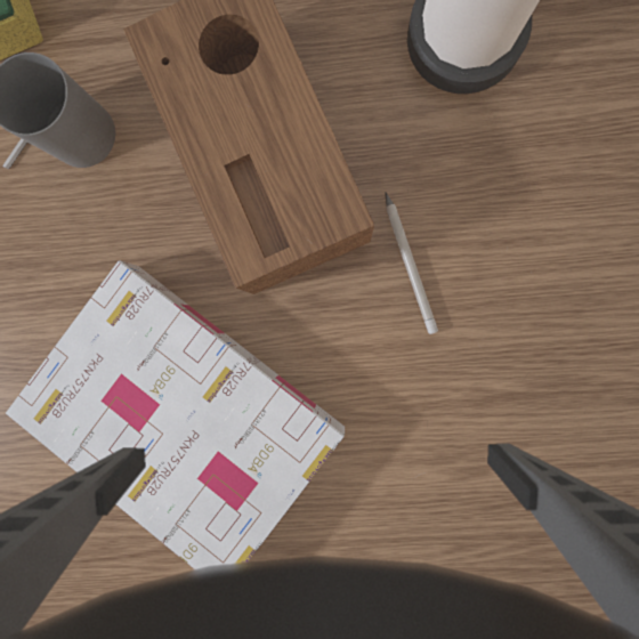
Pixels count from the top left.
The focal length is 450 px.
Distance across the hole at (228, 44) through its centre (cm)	4
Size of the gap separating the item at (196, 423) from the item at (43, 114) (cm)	9
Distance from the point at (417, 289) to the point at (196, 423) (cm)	19
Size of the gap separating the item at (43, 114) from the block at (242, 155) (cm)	5
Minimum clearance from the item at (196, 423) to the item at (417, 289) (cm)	10
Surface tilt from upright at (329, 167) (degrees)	90
